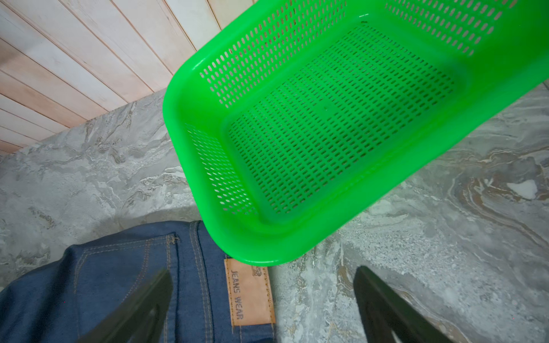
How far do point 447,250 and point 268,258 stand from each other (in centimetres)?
19.0

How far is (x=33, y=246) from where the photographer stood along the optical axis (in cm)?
39.0

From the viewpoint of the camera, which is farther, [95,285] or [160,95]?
[160,95]

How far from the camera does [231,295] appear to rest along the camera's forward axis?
0.225 m

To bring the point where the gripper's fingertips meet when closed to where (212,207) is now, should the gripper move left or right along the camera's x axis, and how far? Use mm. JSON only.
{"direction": "left", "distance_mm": 46}

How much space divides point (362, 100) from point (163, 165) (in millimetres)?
338

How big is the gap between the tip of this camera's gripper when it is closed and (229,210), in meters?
0.111

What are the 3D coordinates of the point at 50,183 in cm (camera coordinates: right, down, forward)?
(-48.0, 3.3, 43.8)

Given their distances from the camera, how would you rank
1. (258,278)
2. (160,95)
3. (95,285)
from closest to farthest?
(258,278), (95,285), (160,95)

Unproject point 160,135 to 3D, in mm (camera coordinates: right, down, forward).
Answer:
(-197, -59, 377)

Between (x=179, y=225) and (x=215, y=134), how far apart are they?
0.138 m

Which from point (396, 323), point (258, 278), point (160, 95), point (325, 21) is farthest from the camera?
point (160, 95)

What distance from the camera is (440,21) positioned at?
0.240 metres

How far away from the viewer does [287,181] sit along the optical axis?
26.6cm

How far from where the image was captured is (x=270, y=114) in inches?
12.19

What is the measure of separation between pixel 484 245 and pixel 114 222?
19.90 inches

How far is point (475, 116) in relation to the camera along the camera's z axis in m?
0.137

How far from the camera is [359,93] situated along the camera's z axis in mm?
272

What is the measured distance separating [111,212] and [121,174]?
0.229 ft

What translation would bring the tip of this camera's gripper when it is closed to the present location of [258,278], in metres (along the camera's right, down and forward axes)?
(-0.002, 0.068, 0.126)

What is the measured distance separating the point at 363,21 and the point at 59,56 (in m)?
0.553

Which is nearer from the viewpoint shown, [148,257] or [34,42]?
[148,257]

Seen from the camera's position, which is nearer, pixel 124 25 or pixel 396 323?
pixel 396 323

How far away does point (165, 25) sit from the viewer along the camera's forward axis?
34.7 cm

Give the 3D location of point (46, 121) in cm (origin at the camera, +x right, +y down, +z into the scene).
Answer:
(-54.7, -11.1, 49.0)

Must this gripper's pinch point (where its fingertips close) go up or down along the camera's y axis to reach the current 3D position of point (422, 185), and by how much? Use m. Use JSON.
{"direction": "up", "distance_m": 0.032}

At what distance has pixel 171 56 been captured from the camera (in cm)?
39.7
